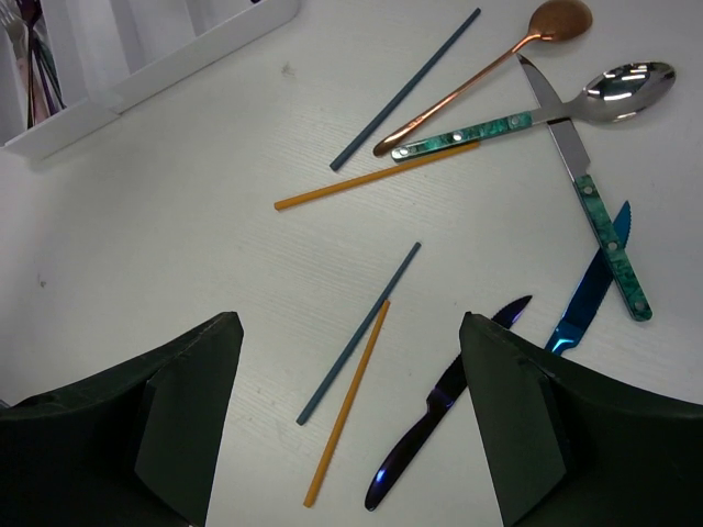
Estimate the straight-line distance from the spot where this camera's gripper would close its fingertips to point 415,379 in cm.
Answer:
22.4

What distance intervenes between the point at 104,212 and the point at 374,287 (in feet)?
1.005

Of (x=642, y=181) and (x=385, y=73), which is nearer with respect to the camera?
(x=642, y=181)

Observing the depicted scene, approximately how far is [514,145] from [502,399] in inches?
11.57

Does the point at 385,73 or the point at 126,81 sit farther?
the point at 126,81

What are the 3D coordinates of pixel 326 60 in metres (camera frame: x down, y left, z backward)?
(-0.190, 0.020, -0.407)

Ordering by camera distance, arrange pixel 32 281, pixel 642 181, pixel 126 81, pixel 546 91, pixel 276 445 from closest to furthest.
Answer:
pixel 642 181 < pixel 546 91 < pixel 276 445 < pixel 126 81 < pixel 32 281

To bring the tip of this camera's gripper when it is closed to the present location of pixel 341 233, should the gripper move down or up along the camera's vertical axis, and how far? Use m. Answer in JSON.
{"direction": "up", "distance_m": 0.046}

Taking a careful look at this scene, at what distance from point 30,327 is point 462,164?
48.6 centimetres

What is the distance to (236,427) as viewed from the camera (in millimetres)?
391

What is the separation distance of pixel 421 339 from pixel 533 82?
9.04 inches

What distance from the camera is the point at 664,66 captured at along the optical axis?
0.996ft

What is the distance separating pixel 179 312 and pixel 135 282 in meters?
0.062

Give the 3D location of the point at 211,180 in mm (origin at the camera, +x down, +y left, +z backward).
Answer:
(-80, 135, -428)

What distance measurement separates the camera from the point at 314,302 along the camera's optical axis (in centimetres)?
38.4

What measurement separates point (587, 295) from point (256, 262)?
27.8 cm

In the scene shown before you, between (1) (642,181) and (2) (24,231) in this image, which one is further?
(2) (24,231)

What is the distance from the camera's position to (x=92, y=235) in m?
0.462

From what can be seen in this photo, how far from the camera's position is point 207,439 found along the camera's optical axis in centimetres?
11.6

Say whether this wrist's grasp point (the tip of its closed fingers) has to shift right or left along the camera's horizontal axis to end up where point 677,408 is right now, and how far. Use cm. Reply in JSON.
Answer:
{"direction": "right", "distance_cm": 5.0}

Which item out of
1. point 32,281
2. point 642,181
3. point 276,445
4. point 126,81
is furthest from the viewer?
point 32,281

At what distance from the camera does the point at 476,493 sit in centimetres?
33.0

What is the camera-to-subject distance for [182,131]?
1.458ft

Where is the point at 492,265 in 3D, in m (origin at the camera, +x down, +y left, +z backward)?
(0.003, -0.116, -0.346)

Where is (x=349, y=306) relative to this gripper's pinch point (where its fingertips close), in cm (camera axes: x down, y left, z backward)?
(1.8, -0.2, -22.6)

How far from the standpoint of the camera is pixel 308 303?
38.6 cm

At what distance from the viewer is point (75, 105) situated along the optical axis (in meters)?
0.433
